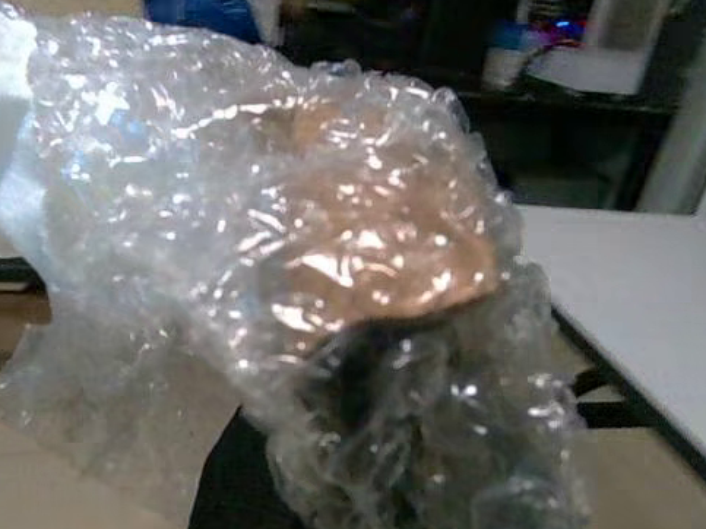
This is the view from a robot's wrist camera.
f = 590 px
**Work out how far the spot at (136, 404) is from the spot at (272, 510). (in millimeters)**
Approx. 51 millimetres.

**In three-dimensional space, how far apart are the spot at (53, 40) and the spot at (5, 72), in millimeters?**
Approx. 9 millimetres.

**In this picture, how far from the camera is the spot at (104, 148), in millimeters?**
Approx. 80 millimetres.

**Depth reading at the spot at (136, 404), in millimeters?**
Approx. 104 millimetres.

**Find the distance between the spot at (104, 148) and the spot at (75, 122). (in millimeters)**
Approx. 6 millimetres.

**Please report how much more distance separates the camera from the spot at (53, 40) than from the spot at (272, 510). (in millimeters)**
Approx. 24 millimetres.

**Would you say the spot at (75, 122) sits under 30 millimetres away from the camera? Reply YES or NO.**
NO.

**Tell me how far into the scene the spot at (257, 478) sits, measured from the camera. (in millimeters)**
Approx. 65 millimetres.

